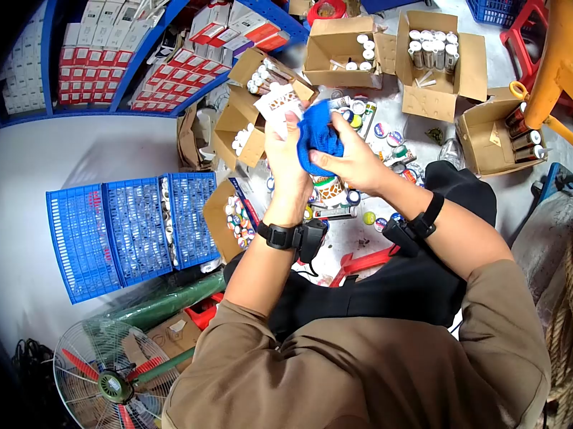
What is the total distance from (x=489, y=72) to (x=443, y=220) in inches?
37.86

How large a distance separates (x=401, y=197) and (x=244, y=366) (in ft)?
1.04

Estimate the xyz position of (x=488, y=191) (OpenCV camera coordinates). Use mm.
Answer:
(395, -44, 296)

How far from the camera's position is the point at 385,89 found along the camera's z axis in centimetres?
83.3

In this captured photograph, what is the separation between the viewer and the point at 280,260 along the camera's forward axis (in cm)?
34.9

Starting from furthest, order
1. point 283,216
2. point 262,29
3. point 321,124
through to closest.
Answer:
point 262,29 > point 283,216 > point 321,124

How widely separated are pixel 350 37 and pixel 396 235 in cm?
90.2

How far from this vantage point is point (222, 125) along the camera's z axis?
1.17m

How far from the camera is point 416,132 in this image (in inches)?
30.81

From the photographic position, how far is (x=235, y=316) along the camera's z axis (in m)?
0.33

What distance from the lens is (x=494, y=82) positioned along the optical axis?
0.51 meters

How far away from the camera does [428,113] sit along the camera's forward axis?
57.9 cm

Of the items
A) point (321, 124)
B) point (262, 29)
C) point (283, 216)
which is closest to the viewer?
point (321, 124)

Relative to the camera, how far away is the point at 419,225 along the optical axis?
282 millimetres

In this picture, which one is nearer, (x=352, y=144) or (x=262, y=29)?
(x=352, y=144)

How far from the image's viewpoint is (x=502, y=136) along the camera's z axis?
54.6cm

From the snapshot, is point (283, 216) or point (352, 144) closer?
point (352, 144)

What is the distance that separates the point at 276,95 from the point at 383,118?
2.545 feet

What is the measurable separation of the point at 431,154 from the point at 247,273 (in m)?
0.87

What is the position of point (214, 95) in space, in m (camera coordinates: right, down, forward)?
(-0.626, -0.981, 1.576)

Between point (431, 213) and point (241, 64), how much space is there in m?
1.14

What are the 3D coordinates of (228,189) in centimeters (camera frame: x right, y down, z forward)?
(-41.0, -17.4, 150.6)
